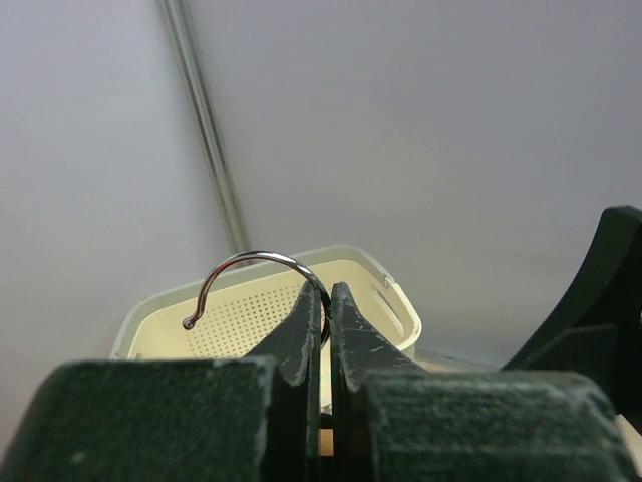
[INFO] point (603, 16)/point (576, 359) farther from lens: point (603, 16)
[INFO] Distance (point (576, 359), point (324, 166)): 51.9 cm
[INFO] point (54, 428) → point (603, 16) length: 53.3 cm
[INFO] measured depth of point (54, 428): 3.1 cm
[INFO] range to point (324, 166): 64.3 cm
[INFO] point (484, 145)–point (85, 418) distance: 54.9 cm
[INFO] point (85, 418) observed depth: 3.1 cm
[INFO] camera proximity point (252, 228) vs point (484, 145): point (484, 145)
